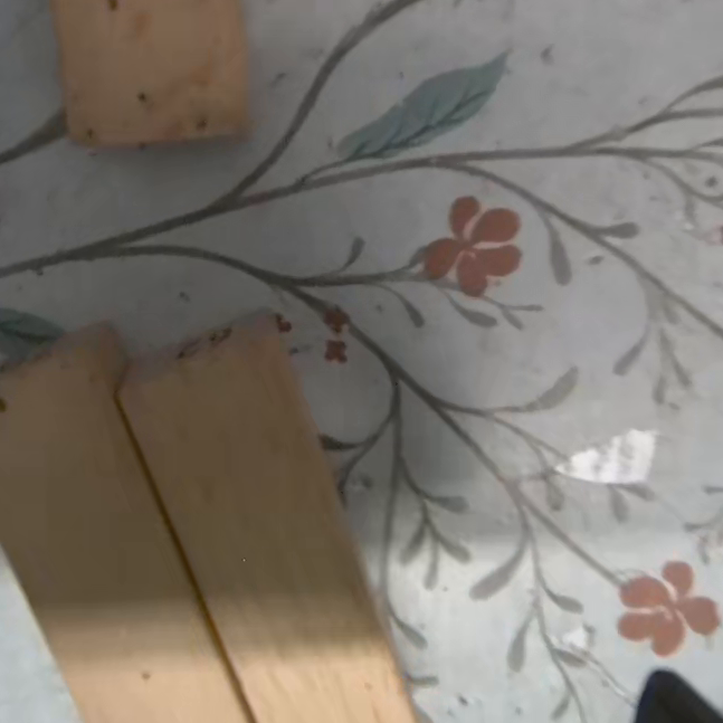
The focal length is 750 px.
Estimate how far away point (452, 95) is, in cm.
11.5
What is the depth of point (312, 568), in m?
0.107
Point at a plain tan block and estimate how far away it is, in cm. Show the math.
Position in the image: (32, 421)
Edge pixels: (33, 612), (179, 553)
Span in the image = sqrt((179 - 33)**2 + (612 - 553)**2) = 157 px
Real span ~ 2.3 cm
Distance = focal length * real span / span in the image = 750 * 2.3 / 157 = 11.0 cm
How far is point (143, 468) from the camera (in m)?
0.106
